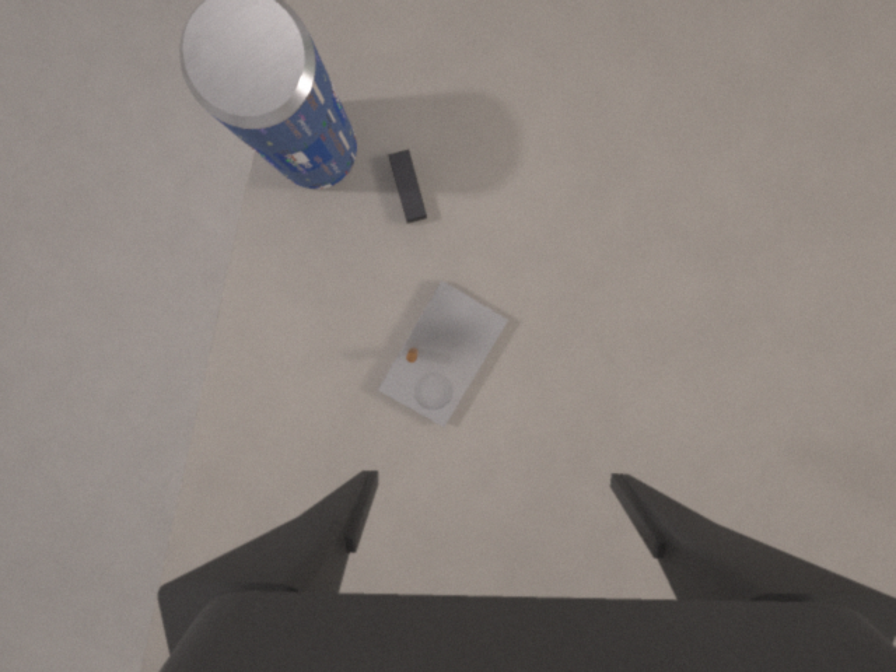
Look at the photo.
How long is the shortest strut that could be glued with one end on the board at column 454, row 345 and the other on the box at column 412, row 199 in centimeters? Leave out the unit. 5.1
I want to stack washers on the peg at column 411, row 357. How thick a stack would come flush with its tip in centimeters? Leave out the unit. 2.7
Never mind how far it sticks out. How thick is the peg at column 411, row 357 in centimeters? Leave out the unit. 0.8
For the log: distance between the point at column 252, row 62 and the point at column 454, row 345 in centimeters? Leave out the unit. 21.5
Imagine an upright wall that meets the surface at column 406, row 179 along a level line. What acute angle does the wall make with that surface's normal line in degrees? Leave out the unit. 0
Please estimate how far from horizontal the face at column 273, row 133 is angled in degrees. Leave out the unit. 90
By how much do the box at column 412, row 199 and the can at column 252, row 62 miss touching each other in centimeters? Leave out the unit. 2.5
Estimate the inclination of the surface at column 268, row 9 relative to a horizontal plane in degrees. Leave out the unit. 1
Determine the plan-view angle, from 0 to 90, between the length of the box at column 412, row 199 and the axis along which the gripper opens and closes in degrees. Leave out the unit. 75
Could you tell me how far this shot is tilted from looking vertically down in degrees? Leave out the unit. 6
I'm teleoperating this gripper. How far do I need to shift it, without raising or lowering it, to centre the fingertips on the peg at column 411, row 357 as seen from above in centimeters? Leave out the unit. 3.3
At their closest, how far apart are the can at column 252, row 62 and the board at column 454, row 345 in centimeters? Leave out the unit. 11.1
